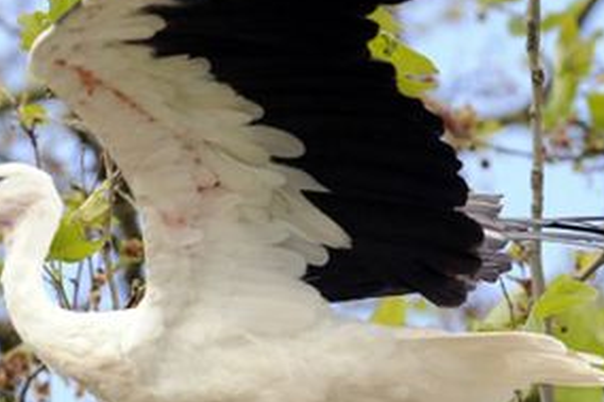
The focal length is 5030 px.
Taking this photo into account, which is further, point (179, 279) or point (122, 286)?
point (122, 286)

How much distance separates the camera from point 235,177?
13018mm

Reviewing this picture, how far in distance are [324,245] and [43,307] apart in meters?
0.84

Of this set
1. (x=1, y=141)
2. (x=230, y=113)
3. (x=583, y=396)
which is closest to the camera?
(x=230, y=113)

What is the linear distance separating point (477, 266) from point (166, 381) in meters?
0.88

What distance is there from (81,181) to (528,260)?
1712 mm

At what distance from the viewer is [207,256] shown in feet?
43.7

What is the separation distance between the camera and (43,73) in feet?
40.4

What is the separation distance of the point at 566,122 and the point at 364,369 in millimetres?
4330

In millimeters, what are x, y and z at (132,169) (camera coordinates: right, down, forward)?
(-434, -82, 12921)

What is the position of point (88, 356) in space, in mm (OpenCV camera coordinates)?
(-571, 415, 13435)

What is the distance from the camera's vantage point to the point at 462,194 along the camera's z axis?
1291 centimetres

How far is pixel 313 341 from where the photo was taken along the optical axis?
13.5 meters

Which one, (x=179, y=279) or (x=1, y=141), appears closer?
(x=179, y=279)

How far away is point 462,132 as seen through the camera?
1748 centimetres

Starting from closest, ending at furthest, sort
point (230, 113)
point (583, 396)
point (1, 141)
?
point (230, 113) → point (583, 396) → point (1, 141)

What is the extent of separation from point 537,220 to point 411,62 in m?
0.55

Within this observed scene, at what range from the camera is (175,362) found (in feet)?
43.7

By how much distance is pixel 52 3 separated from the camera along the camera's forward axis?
13.3m

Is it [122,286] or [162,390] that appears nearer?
[162,390]

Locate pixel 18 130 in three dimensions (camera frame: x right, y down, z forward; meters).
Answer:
(-0.93, -0.23, 16.54)

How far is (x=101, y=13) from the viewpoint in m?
12.0

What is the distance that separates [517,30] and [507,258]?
3263 millimetres
